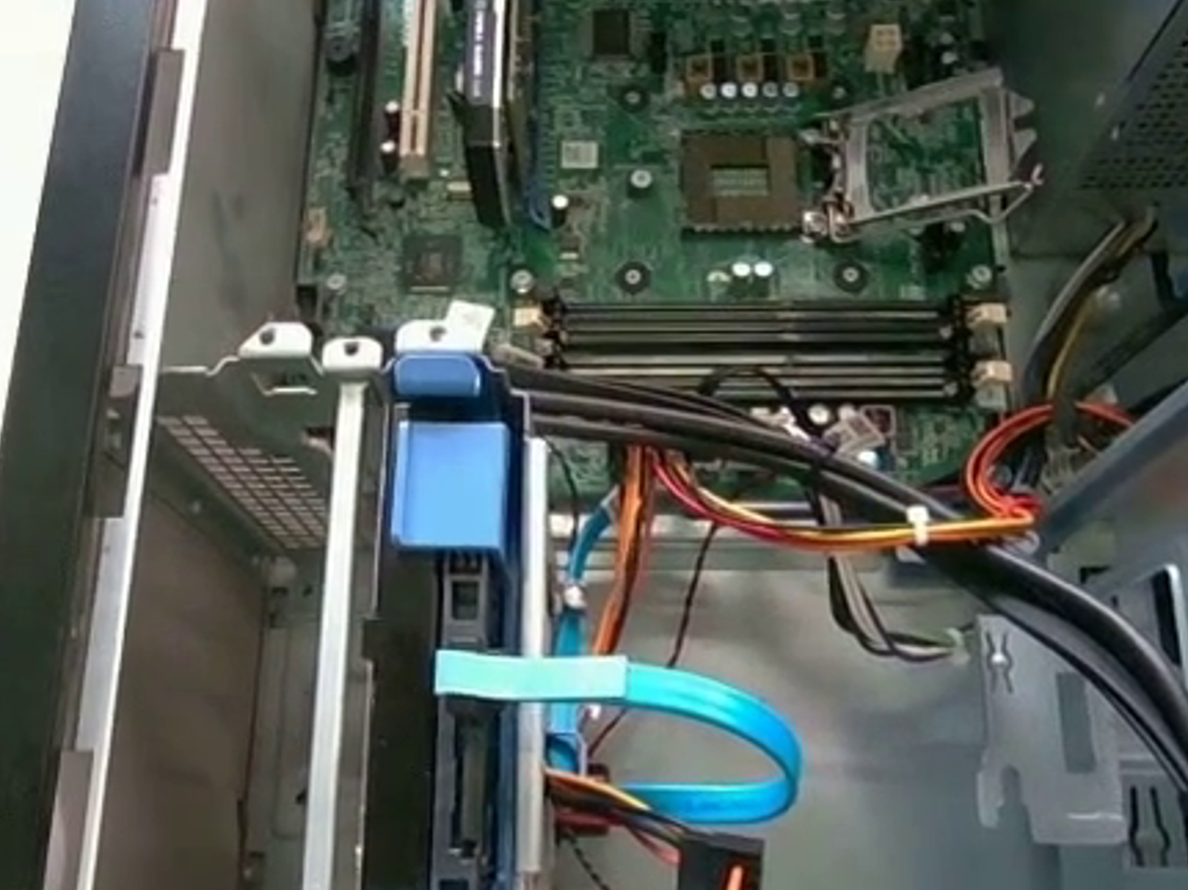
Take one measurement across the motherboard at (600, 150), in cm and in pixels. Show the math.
True size ≈ 25.3 cm
Endpoints: (316, 123), (1027, 192)
Size in pixels = √((1027 - 316)² + (192 - 123)²) = 714 px
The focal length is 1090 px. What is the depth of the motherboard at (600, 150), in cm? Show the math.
Distance = focal length × true size / size in pixels = 1090 × 25.3 / 714 = 38.6 cm
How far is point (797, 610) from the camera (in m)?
0.366
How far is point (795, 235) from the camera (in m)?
0.383
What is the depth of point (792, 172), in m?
0.387
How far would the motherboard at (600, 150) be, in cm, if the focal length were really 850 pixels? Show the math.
Distance = focal length × true size / size in pixels = 850 × 25.3 / 714 = 30.1 cm
